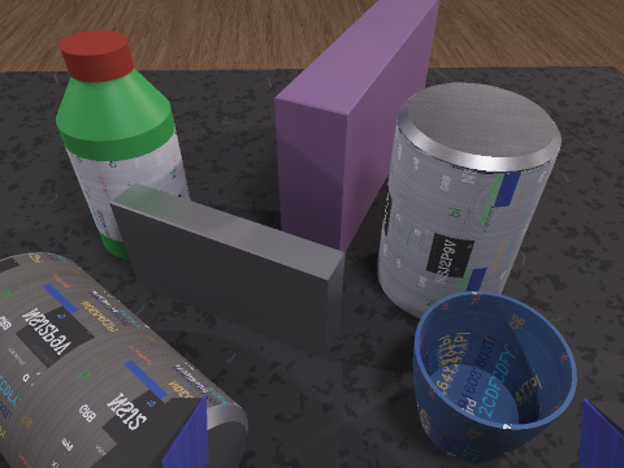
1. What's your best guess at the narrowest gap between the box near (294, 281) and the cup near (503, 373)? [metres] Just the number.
0.04
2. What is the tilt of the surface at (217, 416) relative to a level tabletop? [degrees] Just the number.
58
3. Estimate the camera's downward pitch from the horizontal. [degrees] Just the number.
43
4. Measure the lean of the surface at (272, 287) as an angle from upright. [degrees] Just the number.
0
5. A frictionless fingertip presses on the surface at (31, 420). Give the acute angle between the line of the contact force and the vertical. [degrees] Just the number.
38
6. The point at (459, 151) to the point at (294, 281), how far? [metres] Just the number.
0.09
